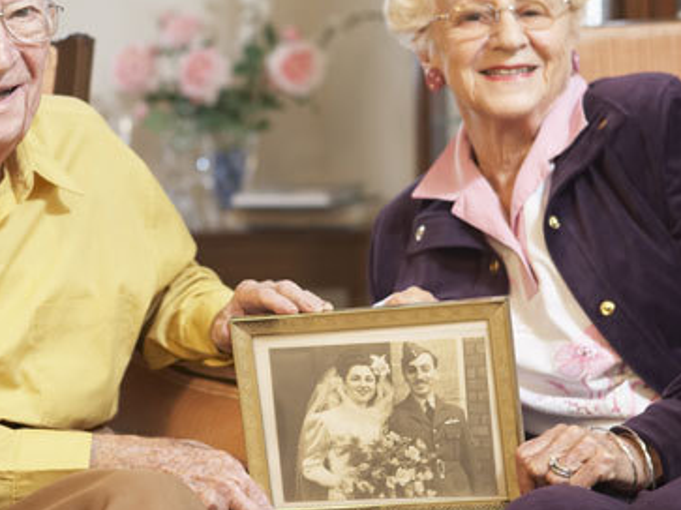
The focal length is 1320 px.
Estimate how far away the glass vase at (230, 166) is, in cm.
404.7
